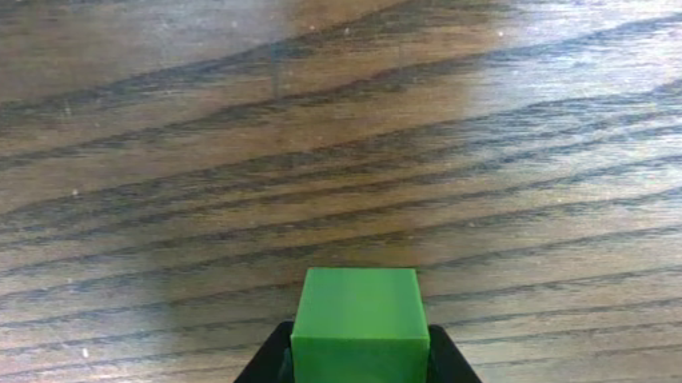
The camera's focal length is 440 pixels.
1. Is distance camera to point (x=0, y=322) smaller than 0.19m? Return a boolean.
true
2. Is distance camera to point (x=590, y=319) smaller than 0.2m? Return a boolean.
true
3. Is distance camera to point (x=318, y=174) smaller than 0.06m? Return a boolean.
false
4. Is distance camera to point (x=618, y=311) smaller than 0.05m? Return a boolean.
false
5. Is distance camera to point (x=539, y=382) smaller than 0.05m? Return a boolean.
false
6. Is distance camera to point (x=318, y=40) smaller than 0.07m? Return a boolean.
false
